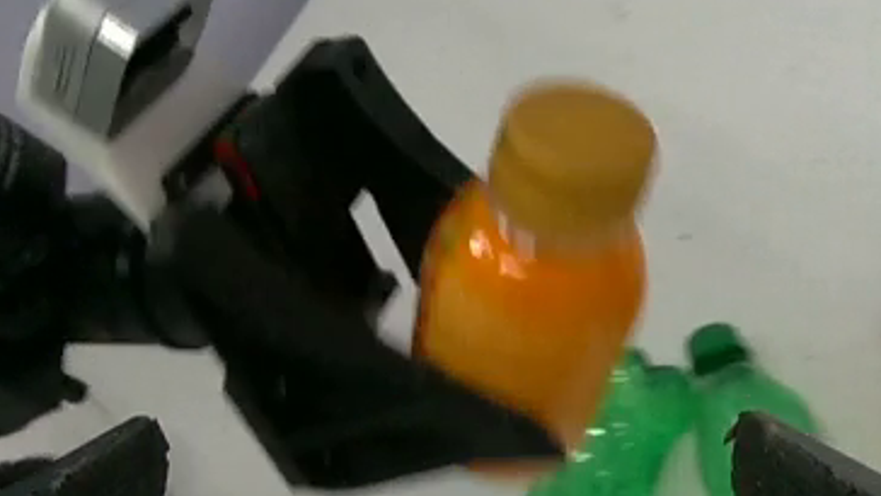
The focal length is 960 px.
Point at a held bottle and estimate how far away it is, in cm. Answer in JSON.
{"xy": [540, 279], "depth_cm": 24.0}
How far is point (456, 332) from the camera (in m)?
0.256
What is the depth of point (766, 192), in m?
0.544
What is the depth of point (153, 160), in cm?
26.5
